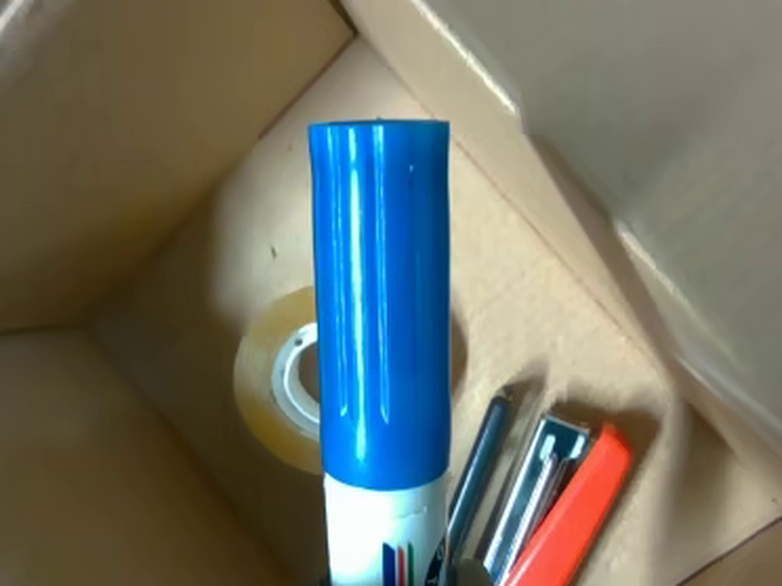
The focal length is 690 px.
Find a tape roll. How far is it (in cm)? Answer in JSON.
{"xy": [276, 349], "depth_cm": 20.0}
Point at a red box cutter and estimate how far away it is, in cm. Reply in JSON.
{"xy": [558, 549], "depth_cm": 18.8}
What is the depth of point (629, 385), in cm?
19.4
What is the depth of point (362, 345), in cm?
7.3
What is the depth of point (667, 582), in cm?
20.0
